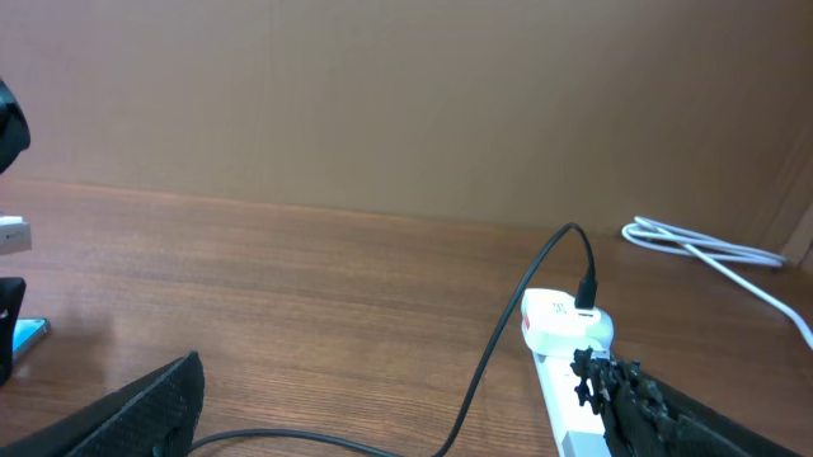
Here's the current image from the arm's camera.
forward reach from the jaw tips to the phone at (32,328) - 20.3cm
end effector lateral offset to the phone at (32,328) - 31.3cm to the left
